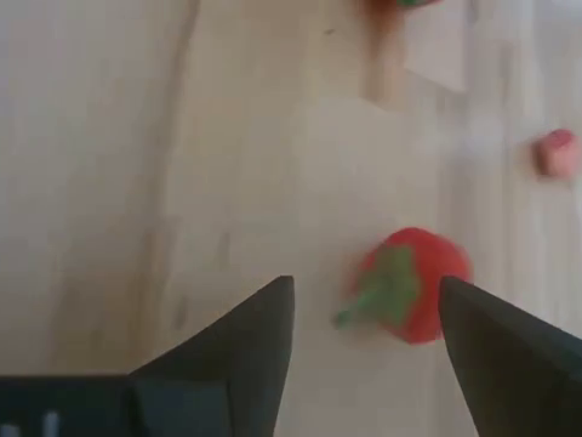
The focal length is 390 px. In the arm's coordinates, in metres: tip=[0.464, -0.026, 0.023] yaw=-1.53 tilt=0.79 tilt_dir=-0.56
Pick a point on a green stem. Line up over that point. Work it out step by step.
Green stem: at (394, 287)
Spot straight below the gripper: (316, 296)
Gap right in the picture ≈ 0.020 m
Gap up in the picture ≈ 0.003 m
Picture right, in the arm's axes = (cos(yaw), sin(yaw)) = (cos(-1.53), sin(-1.53)) = (0.041, -0.999)
Picture up, in the arm's axes = (-sin(yaw), cos(yaw)) = (0.999, 0.041)
Move = gap right × picture right + gap up × picture up = 0.020 × (0.041, -0.999) + 0.003 × (0.999, 0.041) = (0.004, -0.020) m
Target = tip + move = (0.464, -0.026) + (0.004, -0.020) = (0.468, -0.046) m
Distance to move = √(0.004² + (-0.020)²) = 0.02040 m
Lined up to begin with (within 0.02 m)? 0.02040 ≥ 0.02, so no
